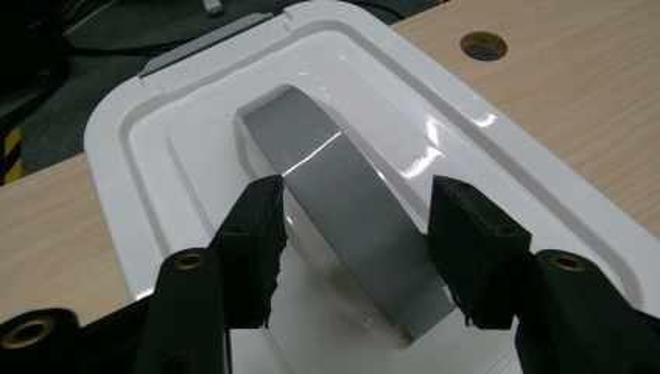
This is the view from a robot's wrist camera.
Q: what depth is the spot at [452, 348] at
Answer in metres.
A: Approximately 0.207 m.
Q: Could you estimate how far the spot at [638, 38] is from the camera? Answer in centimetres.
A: Approximately 35.9 cm.
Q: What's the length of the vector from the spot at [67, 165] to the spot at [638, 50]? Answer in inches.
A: Approximately 23.1 in.
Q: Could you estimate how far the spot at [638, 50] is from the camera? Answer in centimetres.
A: Approximately 34.9 cm.
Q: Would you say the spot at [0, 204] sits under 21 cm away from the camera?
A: No.
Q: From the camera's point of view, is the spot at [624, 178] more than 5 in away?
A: Yes.
